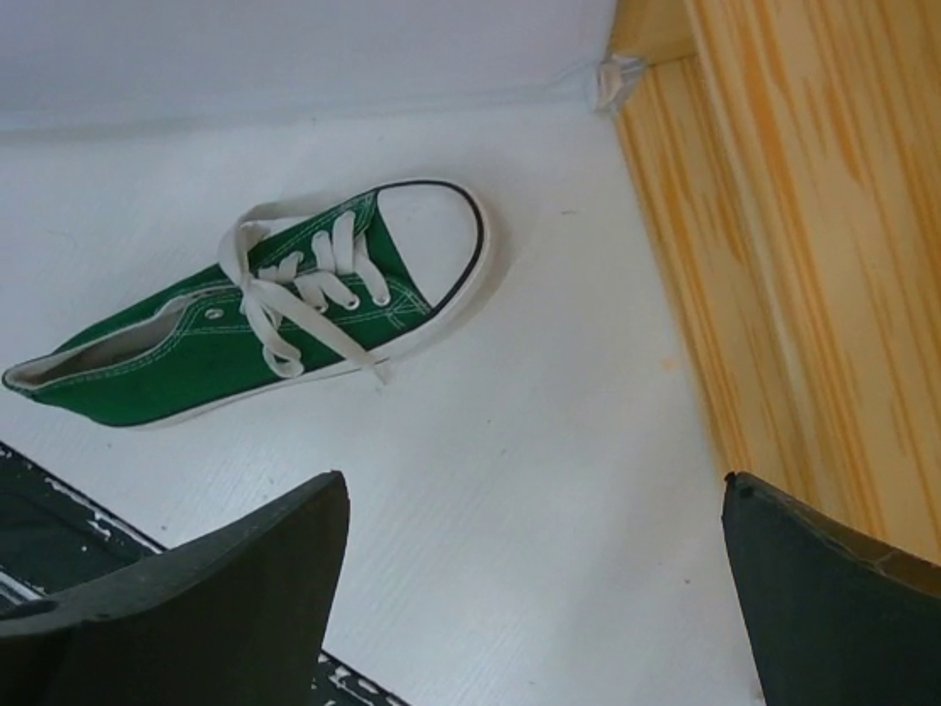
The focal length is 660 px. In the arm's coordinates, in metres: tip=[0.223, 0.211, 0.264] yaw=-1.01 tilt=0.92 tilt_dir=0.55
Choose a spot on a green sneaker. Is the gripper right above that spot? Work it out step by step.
Green sneaker: pixel (347, 290)
Going straight down, the gripper lands at: (529, 446)
Offset right in the image ≈ -0.098 m
Offset up in the image ≈ 0.085 m
Image right, in the arm's axes = (cos(yaw), sin(yaw)) = (cos(-1.01), sin(-1.01)) = (0.532, -0.847)
Image up, in the arm's axes = (-sin(yaw), cos(yaw)) = (0.847, 0.532)
Move = offset right × image right + offset up × image up = -0.098 × (0.532, -0.847) + 0.085 × (0.847, 0.532) = (0.020, 0.128) m
Goal = tip + move = (0.223, 0.211) + (0.020, 0.128) = (0.243, 0.339) m
Distance to move = √(0.020² + 0.128²) = 0.130 m
Lined up (within 0.02 m)? 0.130 ≥ 0.02, so no
